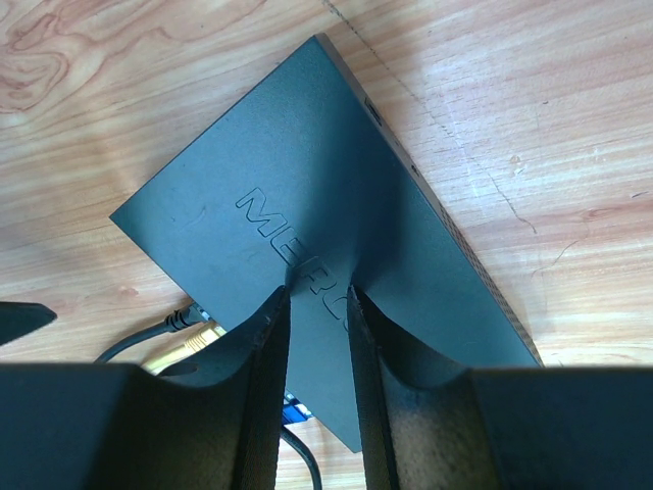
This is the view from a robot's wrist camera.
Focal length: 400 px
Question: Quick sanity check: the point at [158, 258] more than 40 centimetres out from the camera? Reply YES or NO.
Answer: NO

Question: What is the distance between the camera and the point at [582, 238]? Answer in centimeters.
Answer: 15.1 centimetres

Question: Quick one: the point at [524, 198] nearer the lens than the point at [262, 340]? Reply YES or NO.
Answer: NO

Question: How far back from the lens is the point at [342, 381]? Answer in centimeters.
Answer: 17.1 centimetres

